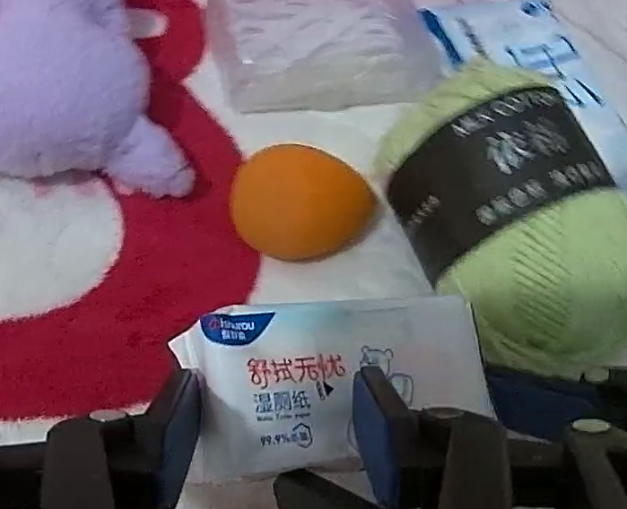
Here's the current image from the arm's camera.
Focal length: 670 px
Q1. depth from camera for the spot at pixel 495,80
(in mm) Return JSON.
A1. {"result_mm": 222}

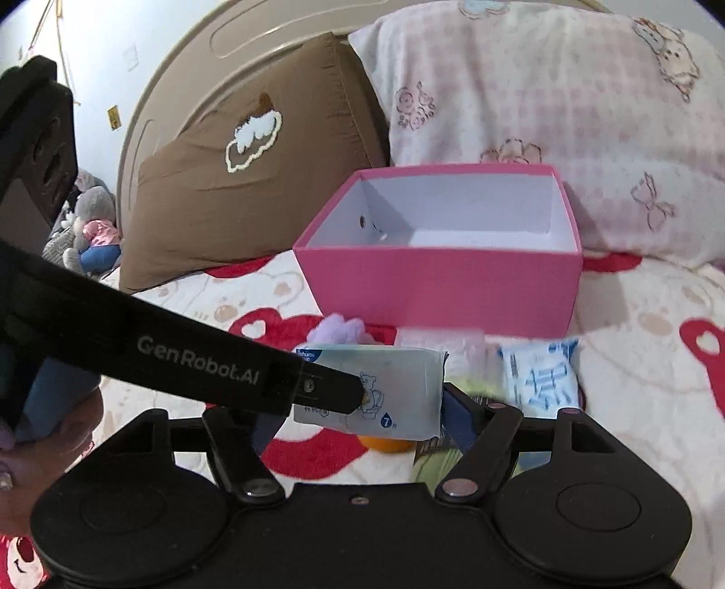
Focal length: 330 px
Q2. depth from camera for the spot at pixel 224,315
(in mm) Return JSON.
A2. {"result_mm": 485}

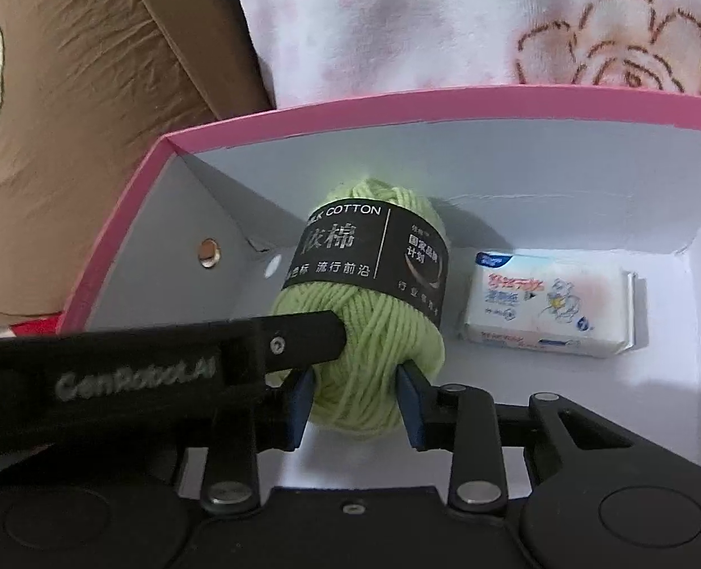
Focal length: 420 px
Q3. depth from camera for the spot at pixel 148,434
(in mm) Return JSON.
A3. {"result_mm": 74}

